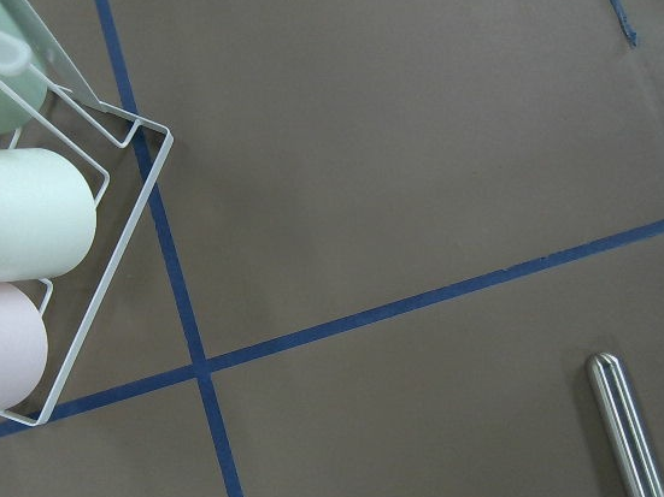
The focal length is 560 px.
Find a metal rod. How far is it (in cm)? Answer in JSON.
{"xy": [610, 383], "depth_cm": 39.6}
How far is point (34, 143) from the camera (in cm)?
41.2
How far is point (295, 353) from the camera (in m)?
0.401
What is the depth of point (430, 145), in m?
0.432
